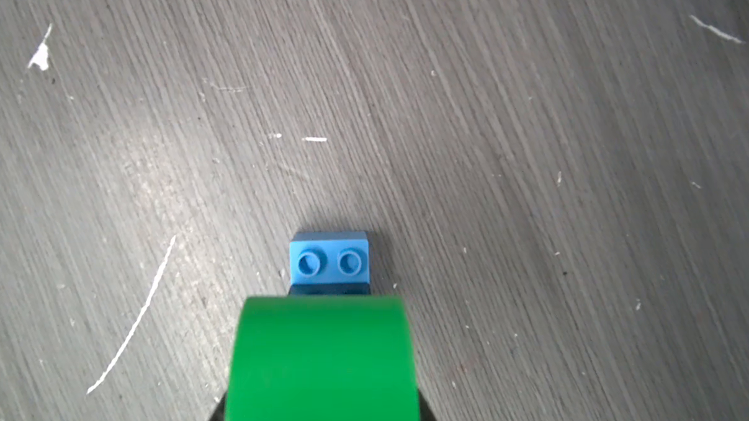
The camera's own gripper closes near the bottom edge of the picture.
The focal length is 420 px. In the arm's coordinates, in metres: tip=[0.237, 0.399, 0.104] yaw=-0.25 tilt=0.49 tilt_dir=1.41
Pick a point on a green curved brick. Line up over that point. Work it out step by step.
Green curved brick: at (324, 373)
Going straight down, the gripper lands at: (333, 405)
Offset right in the picture: about -0.001 m
Offset up in the picture: about 0.017 m
Picture right, in the arm's axes = (cos(yaw), sin(yaw)) = (cos(-0.25), sin(-0.25)) = (0.969, -0.247)
Picture up, in the arm's axes = (-sin(yaw), cos(yaw)) = (0.247, 0.969)
Move = offset right * picture right + offset up * picture up = -0.001 * (0.969, -0.247) + 0.017 * (0.247, 0.969) = (0.003, 0.017) m
Goal = tip + move = (0.237, 0.399) + (0.003, 0.017) = (0.240, 0.416) m
Length of the move = sqrt(0.003^2 + 0.017^2) = 0.017 m
Lined up before the move (within 0.02 m)? 0.017 < 0.02, so yes
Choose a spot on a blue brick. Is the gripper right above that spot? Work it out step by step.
Blue brick: at (330, 262)
Going straight down, the gripper lands at: (333, 405)
Offset right in the picture: about -0.004 m
Offset up in the picture: about 0.017 m
Picture right, in the arm's axes = (cos(yaw), sin(yaw)) = (cos(-0.25), sin(-0.25)) = (0.969, -0.247)
Picture up, in the arm's axes = (-sin(yaw), cos(yaw)) = (0.247, 0.969)
Move = offset right * picture right + offset up * picture up = -0.004 * (0.969, -0.247) + 0.017 * (0.247, 0.969) = (0.000, 0.017) m
Goal = tip + move = (0.237, 0.399) + (0.000, 0.017) = (0.237, 0.416) m
Length of the move = sqrt(0.000^2 + 0.017^2) = 0.017 m
Lined up (within 0.02 m)? 0.017 < 0.02, so yes
